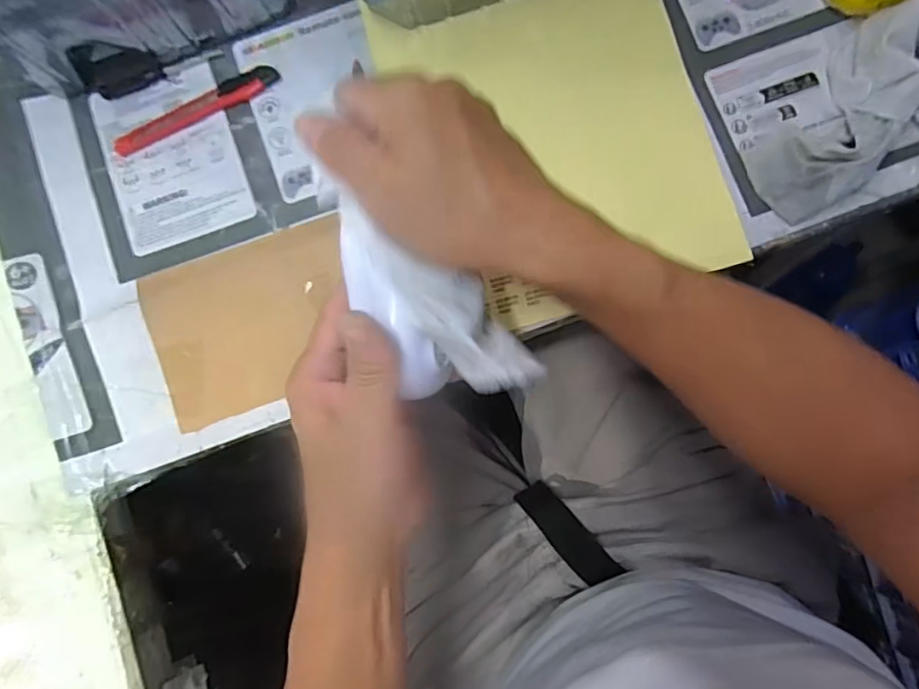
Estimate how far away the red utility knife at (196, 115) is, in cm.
39.5
